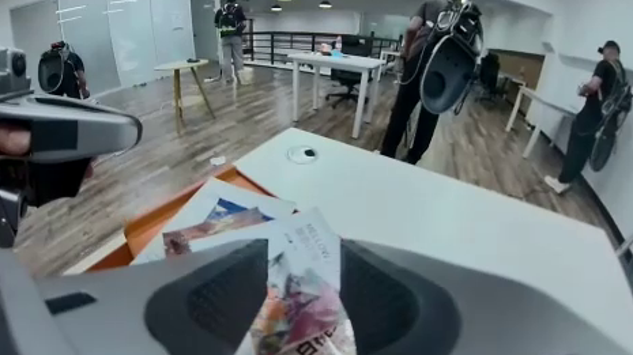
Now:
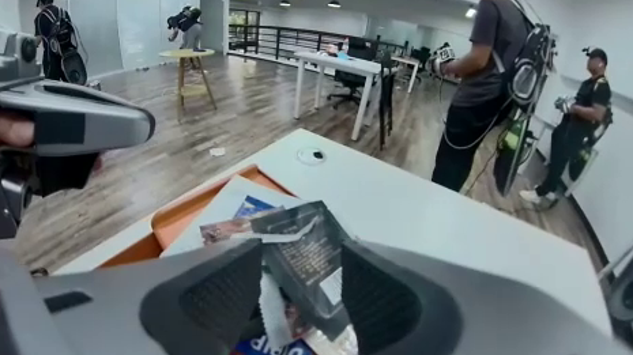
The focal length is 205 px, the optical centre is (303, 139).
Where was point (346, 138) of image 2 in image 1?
[346, 136]
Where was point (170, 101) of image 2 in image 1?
[169, 114]
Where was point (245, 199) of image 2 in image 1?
[217, 202]
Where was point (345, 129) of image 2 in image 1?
[345, 128]
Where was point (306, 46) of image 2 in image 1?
[301, 49]
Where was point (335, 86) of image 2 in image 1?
[332, 85]
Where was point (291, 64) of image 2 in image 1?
[287, 68]
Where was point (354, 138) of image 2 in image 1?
[355, 135]
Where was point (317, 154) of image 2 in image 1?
[309, 152]
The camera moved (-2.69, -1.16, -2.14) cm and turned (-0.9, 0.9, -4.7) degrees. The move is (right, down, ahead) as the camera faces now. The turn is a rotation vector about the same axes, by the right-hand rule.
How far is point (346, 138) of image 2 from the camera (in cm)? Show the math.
In image 1: (346, 136)
Lens distortion: small
Corrected for the turn = (346, 136) rotated by (0.9, -0.9, 4.7) degrees = (343, 136)
Shift in x = 343 - 346 = -3 px, too small to triangulate
Depth ≈ 209.7 cm
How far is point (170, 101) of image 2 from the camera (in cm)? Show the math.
In image 1: (169, 114)
Lens distortion: too large to triangulate
Depth ≈ 250.8 cm
